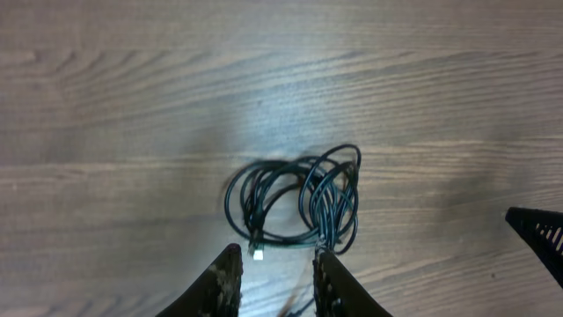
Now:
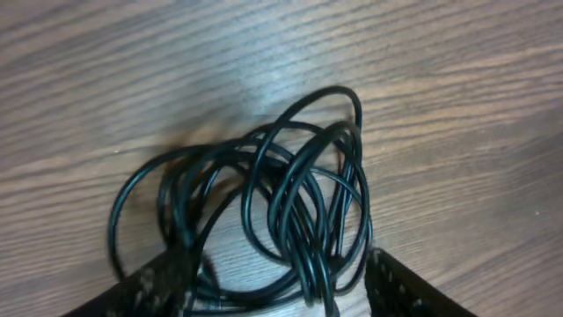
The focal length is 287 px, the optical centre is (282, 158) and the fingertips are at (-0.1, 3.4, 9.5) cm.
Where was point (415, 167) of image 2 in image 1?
[387, 196]
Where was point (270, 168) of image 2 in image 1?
[315, 177]
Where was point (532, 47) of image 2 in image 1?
[463, 140]
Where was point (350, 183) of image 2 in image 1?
[348, 197]
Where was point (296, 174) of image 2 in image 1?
[325, 182]
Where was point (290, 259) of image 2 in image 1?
[316, 224]
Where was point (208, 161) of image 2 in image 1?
[278, 169]
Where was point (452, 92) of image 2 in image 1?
[414, 157]
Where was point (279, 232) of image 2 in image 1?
[314, 209]
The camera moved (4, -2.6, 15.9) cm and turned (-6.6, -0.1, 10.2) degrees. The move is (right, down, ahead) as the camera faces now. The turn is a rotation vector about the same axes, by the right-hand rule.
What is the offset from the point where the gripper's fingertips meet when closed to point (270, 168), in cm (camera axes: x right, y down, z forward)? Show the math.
Same point in image 1: (315, 177)
Lens distortion: small
Corrected for the turn = (315, 177) rotated by (6.6, 0.1, -10.2) degrees = (315, 138)
Shift in x = 315 − 270 = 45 px
Pixels from centre = 315 − 282 = 33 px
Depth = (focal length × move right − pixels from centre × move ahead) / shift = (287 × 4 − 33 × 15.9) / 45 = (1148 − 524.7) / 45 = 623.3 / 45 = 13.9 cm
Right of the camera = (x − centre x) × depth / focal length = (270 − 282) × 13.9 / 287 = -0.6 cm
Down from the camera = (y − centre y) × depth / focal length = (168 − 158) × 13.9 / 287 = 0.5 cm
Offset = (right, down, depth) − fingertips = (-0.6, 0.5, 13.9) − (-0.1, 3.4, 9.5) = (-0.5, -2.9, 4.4) cm
Is that point where the fingertips would close? no
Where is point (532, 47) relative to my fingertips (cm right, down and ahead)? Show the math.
Same point in image 1: (463, 140)
Lens distortion: small
Corrected for the turn = (463, 140) rotated by (6.6, 0.1, -10.2) degrees = (458, 74)
Shift in x = 458 − 532 = -74 px
Pixels from centre = 458 − 282 = 176 px
Depth = (focal length × move right − pixels from centre × move ahead) / shift = (287 × 4 − 176 × 15.9) / (-74) = (1148 − 2798.4) / (-74) = -1650.4 / (-74) = 22.3 cm
Right of the camera ≈ 19.7 cm
Down from the camera ≈ -8.7 cm
Offset = (right, down, depth) − fingertips = (19.7, -8.7, 22.3) − (-0.1, 3.4, 9.5) = (19.8, -12.1, 12.8) cm
Is that point where the fingertips would close? no
